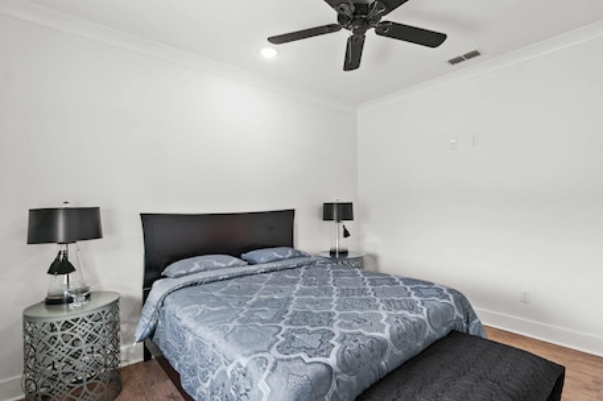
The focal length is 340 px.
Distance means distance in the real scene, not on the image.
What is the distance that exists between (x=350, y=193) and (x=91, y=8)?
3.26 meters

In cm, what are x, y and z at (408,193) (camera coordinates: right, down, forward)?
(131, -9, 406)

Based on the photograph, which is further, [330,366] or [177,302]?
[177,302]

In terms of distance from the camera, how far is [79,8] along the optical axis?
249 centimetres

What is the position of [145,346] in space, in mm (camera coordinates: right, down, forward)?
(-1224, 1160, 2785)

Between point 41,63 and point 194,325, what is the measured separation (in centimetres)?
214

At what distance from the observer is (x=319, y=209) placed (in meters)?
4.26

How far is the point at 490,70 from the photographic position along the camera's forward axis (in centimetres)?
325

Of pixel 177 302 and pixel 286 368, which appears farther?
pixel 177 302

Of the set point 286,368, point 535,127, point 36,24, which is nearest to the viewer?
point 286,368

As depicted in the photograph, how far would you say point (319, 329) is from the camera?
5.46 ft

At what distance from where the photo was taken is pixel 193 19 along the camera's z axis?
8.47 ft

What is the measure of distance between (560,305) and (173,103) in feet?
12.5

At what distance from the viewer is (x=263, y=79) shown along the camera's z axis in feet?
12.1

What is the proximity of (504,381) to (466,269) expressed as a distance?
224 cm

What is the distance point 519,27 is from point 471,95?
0.87m

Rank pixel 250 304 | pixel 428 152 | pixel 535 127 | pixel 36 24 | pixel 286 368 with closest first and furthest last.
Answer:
1. pixel 286 368
2. pixel 250 304
3. pixel 36 24
4. pixel 535 127
5. pixel 428 152

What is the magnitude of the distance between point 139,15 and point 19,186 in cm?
144

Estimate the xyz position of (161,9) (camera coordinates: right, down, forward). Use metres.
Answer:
(-0.97, -1.34, 2.48)

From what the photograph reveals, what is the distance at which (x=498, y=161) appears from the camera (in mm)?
3219

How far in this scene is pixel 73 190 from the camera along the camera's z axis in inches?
102

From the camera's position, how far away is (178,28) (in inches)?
107
